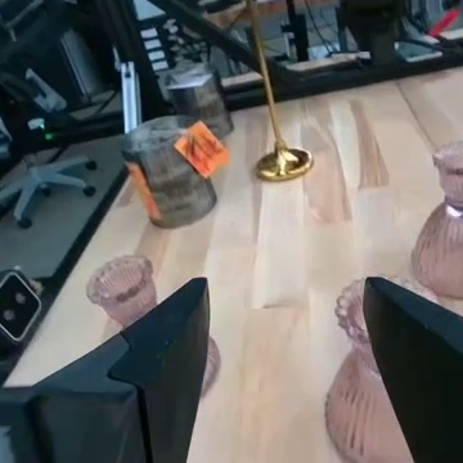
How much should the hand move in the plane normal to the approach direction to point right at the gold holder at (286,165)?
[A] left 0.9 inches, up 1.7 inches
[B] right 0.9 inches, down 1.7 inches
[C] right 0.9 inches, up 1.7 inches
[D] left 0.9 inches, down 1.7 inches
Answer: B
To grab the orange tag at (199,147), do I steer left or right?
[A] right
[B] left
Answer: B
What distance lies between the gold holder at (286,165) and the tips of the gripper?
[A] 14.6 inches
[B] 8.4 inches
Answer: A
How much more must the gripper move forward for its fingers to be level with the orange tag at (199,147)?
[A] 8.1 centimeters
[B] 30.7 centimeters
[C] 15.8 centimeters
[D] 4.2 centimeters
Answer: B
